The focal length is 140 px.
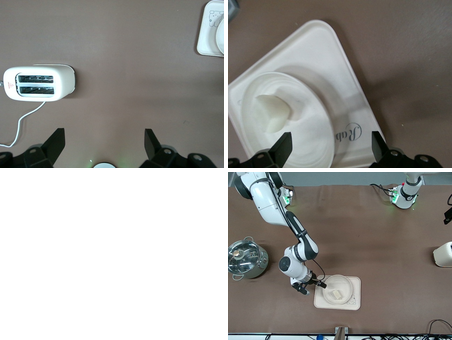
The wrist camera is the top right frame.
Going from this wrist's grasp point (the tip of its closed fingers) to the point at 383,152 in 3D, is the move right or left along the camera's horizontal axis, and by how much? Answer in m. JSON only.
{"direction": "right", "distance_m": 0.046}

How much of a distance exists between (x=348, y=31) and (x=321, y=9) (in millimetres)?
55

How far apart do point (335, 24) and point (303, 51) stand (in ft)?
0.226

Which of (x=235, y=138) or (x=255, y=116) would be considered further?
(x=235, y=138)

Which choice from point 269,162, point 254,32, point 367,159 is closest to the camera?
point 269,162

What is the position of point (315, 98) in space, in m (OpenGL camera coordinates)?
(-0.043, -0.024, -0.227)

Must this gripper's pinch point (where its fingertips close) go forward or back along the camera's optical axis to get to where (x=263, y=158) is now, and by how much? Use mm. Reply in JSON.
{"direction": "back", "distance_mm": 63}

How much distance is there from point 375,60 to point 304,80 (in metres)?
0.120

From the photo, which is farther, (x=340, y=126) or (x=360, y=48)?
(x=340, y=126)

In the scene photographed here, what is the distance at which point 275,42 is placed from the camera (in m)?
0.244

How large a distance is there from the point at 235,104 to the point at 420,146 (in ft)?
1.299

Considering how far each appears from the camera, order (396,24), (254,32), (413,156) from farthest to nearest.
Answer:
(254,32)
(413,156)
(396,24)

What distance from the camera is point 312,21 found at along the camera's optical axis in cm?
20.4

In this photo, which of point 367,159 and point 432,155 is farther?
point 367,159

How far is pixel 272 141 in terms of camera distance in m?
0.287

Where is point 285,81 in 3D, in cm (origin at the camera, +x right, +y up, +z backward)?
(-10.1, 0.5, -24.5)

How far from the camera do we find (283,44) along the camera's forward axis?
22.8 centimetres

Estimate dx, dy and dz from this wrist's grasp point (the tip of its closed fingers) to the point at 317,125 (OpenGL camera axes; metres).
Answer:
(-0.030, -0.012, -0.071)

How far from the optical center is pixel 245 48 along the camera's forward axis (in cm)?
27.7

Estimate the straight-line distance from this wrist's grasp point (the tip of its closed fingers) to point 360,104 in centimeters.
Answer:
6.3

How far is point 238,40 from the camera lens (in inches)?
11.05

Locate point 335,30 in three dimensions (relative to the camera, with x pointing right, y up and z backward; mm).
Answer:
(-7, 79, -199)

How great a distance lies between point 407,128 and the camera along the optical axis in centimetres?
18.4

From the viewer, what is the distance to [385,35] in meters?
0.174

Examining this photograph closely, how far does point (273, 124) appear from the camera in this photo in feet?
0.711

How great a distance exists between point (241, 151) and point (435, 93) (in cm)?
45.2

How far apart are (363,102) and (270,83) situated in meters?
0.181
